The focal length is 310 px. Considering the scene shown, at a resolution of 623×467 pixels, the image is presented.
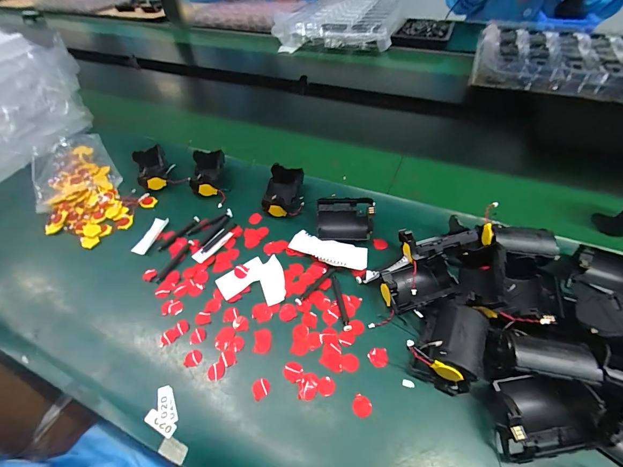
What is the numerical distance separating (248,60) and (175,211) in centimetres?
71.6

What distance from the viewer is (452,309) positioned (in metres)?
0.285

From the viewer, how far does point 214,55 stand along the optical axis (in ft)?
3.358

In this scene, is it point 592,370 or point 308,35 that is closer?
point 592,370

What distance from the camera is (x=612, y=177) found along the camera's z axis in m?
0.487

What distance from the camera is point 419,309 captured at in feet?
1.002

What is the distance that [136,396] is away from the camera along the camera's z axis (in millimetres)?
284

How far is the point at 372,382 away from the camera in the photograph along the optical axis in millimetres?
279

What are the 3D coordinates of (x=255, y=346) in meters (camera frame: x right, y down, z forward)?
(-0.056, 0.113, 0.307)

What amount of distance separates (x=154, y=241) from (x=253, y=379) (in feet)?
0.748

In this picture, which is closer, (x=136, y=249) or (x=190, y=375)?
(x=190, y=375)

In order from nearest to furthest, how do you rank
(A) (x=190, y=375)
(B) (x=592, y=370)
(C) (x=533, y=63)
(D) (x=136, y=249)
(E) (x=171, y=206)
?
(B) (x=592, y=370) → (A) (x=190, y=375) → (D) (x=136, y=249) → (E) (x=171, y=206) → (C) (x=533, y=63)

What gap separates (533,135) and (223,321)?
589mm

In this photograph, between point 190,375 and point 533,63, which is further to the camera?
point 533,63

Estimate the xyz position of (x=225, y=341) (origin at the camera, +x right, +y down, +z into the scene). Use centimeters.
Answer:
(-8.7, 11.0, 31.0)

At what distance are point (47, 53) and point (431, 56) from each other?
0.842m

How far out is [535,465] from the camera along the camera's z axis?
0.774ft

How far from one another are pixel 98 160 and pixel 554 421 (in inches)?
26.57

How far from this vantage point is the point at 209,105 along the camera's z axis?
824mm

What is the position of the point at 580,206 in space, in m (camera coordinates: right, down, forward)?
(0.363, -0.036, 0.413)

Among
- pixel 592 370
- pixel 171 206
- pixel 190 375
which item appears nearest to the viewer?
pixel 592 370

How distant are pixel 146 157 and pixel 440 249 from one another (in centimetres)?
45.3

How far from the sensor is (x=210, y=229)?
414mm
